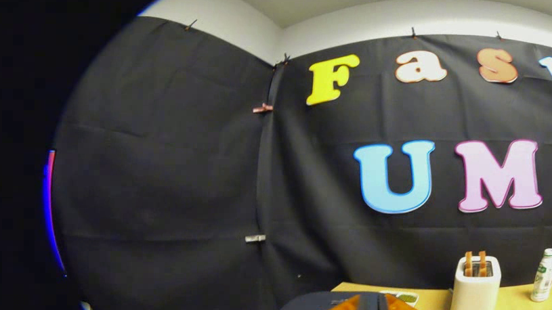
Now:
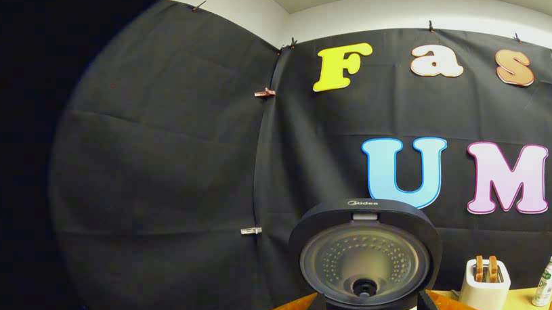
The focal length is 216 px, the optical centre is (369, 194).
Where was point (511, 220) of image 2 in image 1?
[505, 216]
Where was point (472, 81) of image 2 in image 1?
[456, 83]
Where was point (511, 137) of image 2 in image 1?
[499, 134]
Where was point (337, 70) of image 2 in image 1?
[328, 83]
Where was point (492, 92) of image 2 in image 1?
[476, 92]
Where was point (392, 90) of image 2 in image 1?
[379, 98]
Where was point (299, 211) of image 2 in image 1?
[299, 218]
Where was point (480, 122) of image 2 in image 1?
[466, 121]
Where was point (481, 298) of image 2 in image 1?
[469, 295]
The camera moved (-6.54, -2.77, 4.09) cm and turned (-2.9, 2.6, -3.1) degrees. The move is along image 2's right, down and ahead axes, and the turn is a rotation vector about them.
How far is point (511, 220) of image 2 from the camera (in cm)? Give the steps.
Same point in image 1: (505, 216)
Lens distortion: too large to triangulate
Depth ≈ 72.4 cm
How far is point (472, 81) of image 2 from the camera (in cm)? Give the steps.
Same point in image 1: (456, 83)
Lens distortion: too large to triangulate
Depth ≈ 76.1 cm
